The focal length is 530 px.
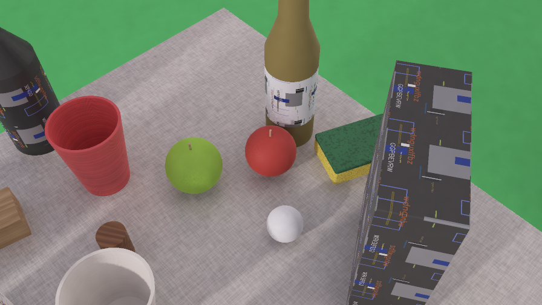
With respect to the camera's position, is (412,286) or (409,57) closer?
(412,286)

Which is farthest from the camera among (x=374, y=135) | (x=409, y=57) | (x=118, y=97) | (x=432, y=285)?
(x=409, y=57)

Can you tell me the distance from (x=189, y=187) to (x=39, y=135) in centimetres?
19.9

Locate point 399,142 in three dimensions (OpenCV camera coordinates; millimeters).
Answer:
(97, -8, 398)

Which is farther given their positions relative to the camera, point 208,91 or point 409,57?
point 409,57

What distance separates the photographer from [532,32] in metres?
2.161

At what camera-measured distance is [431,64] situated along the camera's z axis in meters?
2.051

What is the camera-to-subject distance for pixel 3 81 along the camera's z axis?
553 mm

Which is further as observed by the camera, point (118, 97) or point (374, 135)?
point (118, 97)

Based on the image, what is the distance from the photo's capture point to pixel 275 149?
589mm

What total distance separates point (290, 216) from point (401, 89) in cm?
18.9

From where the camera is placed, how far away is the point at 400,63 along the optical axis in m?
0.451

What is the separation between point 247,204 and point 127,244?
0.140 meters

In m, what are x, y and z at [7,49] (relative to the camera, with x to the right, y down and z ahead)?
(-0.273, -0.106, 0.547)

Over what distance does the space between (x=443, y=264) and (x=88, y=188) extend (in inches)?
15.69

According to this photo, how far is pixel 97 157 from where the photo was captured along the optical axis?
54.5 centimetres

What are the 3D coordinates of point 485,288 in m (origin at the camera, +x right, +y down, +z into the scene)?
(0.221, 0.140, 0.543)

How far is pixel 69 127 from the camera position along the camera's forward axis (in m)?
0.585

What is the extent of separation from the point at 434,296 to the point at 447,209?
21.1cm

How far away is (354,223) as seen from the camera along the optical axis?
23.23 inches

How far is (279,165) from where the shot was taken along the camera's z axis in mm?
594

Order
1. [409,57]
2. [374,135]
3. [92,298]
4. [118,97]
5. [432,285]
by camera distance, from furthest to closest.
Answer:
[409,57]
[118,97]
[374,135]
[92,298]
[432,285]

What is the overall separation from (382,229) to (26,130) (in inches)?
17.32
